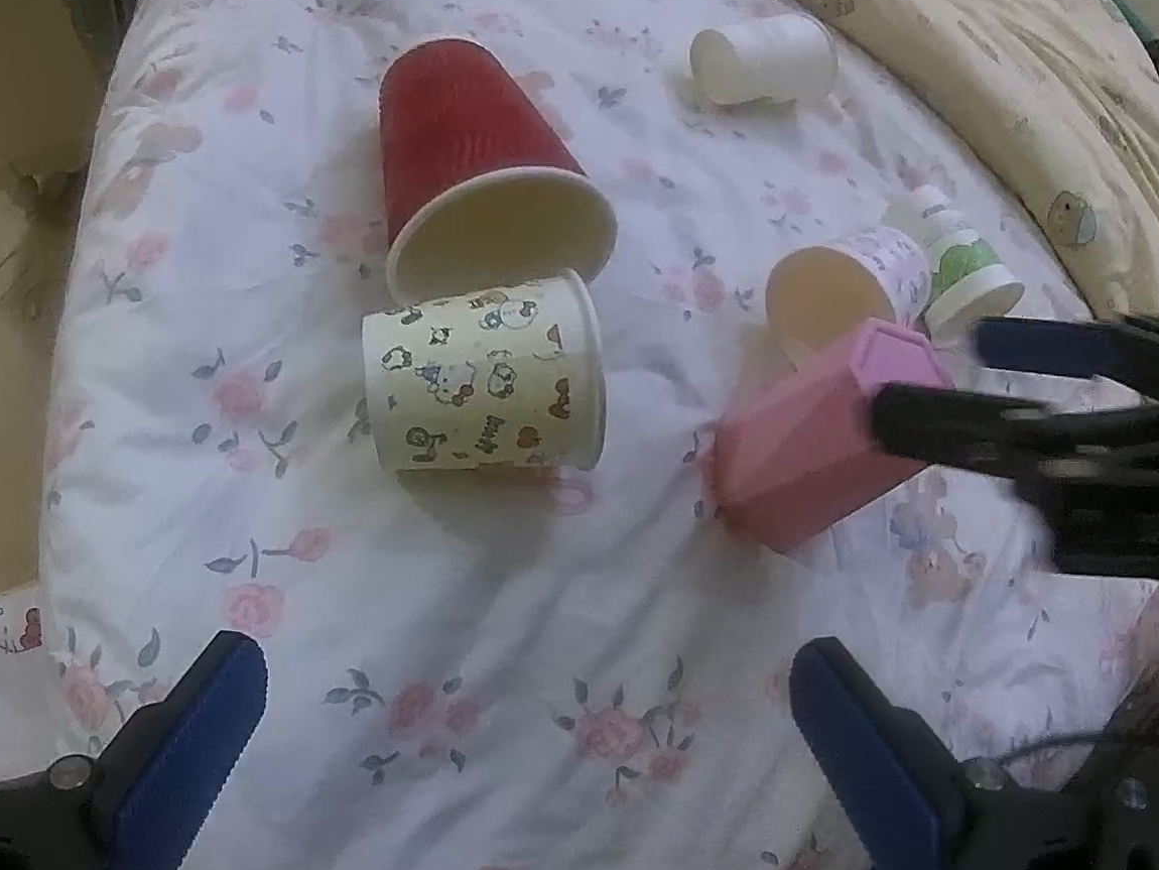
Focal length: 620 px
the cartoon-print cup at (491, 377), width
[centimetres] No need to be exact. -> Roughly 7cm.
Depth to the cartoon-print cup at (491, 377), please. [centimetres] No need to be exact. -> Roughly 18cm.
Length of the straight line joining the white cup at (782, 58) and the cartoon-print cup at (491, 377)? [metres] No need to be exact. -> Roughly 0.30m.
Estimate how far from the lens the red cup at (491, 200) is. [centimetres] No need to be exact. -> Roughly 19cm.
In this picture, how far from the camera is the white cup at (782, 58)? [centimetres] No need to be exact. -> Roughly 30cm.
